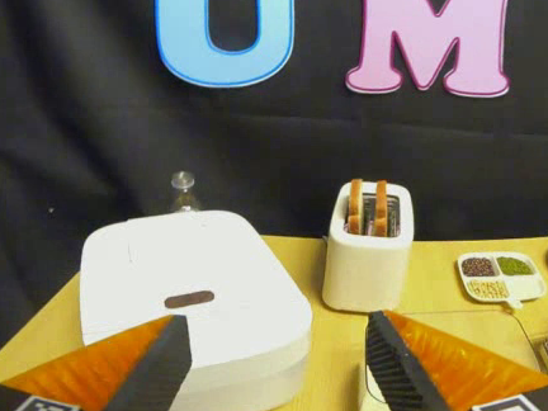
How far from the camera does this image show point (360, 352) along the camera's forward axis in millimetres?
552

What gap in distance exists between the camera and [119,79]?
2.459ft

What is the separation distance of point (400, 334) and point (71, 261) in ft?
3.33

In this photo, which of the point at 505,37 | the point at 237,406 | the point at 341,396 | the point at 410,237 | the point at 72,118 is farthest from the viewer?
the point at 72,118

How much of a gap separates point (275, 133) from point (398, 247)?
1.252 feet

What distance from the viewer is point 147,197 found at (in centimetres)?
85.8

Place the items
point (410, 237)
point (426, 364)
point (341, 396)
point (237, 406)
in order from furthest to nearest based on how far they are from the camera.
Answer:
1. point (410, 237)
2. point (341, 396)
3. point (237, 406)
4. point (426, 364)

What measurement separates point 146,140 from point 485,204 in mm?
741

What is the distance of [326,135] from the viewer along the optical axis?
0.79m

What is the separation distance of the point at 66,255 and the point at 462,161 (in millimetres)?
974

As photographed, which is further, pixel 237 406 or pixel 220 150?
pixel 220 150

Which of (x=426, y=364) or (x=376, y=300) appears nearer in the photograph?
(x=426, y=364)

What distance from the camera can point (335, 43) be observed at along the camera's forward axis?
2.297 ft

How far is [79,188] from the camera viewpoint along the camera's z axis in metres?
0.88

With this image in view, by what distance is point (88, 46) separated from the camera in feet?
2.33

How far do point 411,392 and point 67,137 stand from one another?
0.91 m

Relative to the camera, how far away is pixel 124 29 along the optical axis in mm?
712

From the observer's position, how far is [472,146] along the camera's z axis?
29.64 inches

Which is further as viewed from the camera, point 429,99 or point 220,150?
point 220,150

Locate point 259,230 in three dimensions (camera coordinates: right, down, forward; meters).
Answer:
(-0.032, 0.063, 0.897)

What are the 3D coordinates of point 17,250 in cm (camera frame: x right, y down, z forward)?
(-66.0, 16.3, 90.2)

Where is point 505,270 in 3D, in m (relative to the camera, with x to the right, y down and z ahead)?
(0.429, 0.157, 0.668)

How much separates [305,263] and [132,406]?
68.6 cm
